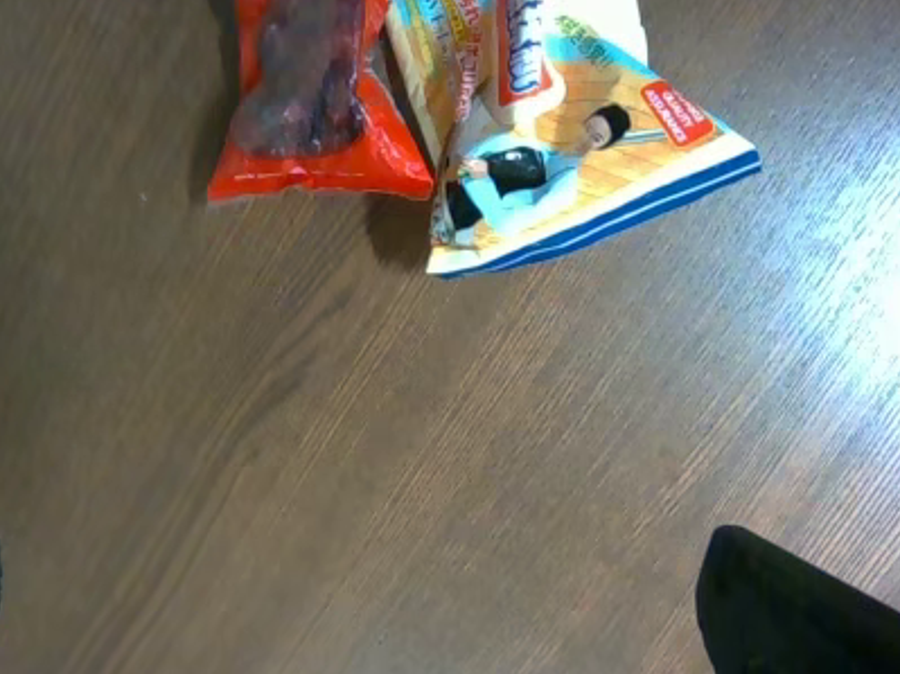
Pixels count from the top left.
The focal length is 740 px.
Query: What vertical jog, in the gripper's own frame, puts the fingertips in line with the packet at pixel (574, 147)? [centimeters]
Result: 0.3 up
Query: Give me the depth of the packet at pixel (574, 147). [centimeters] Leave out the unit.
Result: 29.0
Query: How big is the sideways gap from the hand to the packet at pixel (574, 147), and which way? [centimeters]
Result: 8.9 to the right
